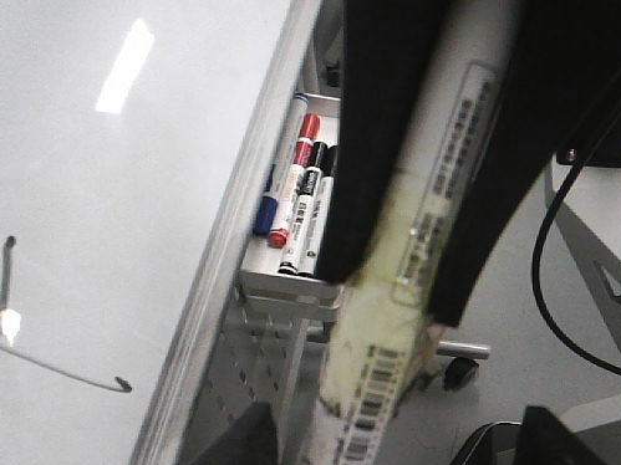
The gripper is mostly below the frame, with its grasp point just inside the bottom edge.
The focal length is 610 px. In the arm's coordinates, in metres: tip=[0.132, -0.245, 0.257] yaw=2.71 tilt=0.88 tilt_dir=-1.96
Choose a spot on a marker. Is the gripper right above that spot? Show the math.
Marker: at (372, 372)
Going straight down, the gripper lands at: (396, 447)
Gap right in the picture ≈ -0.004 m
Gap up in the picture ≈ 0.007 m
Picture right, in the arm's axes = (cos(yaw), sin(yaw)) = (cos(2.71), sin(2.71)) = (-0.908, 0.418)
Picture up, in the arm's axes = (-sin(yaw), cos(yaw)) = (-0.418, -0.908)
Move = gap right · picture right + gap up · picture up = -0.004 · (-0.908, 0.418) + 0.007 · (-0.418, -0.908) = (0.001, -0.008) m
Goal = tip + move = (0.132, -0.245) + (0.001, -0.008) = (0.133, -0.253) m
Distance to move = √(0.001² + (-0.008)²) = 0.008 m
Lined up (within 0.02 m)? 0.008 < 0.02, so yes
